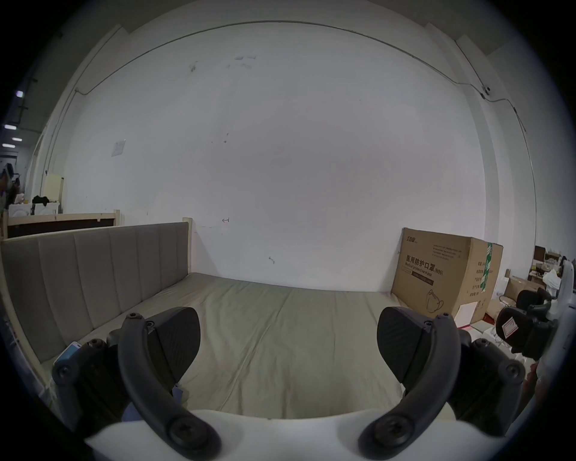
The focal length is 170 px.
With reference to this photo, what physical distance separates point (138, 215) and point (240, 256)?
0.995 m

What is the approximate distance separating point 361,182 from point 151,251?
51.61 inches

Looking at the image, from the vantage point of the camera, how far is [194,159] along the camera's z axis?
1044mm

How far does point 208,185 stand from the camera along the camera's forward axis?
3.478ft

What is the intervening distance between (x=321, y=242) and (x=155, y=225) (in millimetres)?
982

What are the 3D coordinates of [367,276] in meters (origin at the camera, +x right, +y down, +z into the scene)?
(0.570, 0.325, 1.115)

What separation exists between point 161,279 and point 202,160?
32.59 inches

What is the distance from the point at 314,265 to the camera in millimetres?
1104

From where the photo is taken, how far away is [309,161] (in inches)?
41.41

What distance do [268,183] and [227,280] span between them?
690mm

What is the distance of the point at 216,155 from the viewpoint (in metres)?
1.043

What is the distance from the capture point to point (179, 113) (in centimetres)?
100.6

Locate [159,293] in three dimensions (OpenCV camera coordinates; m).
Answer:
(-0.669, 0.326, 0.686)

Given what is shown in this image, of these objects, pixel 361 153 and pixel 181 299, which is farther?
pixel 361 153

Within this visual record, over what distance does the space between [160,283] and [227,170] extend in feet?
2.657

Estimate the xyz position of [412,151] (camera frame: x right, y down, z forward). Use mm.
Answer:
(1002, -642, 1033)

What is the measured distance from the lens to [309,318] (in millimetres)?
723

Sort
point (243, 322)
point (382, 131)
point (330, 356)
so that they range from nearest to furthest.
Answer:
point (330, 356) < point (243, 322) < point (382, 131)

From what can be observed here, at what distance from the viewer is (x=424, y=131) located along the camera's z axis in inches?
39.53

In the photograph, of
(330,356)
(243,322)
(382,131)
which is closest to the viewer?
(330,356)

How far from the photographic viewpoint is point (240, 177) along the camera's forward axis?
1058mm

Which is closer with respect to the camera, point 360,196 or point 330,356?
point 330,356

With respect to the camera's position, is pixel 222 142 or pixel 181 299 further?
pixel 222 142
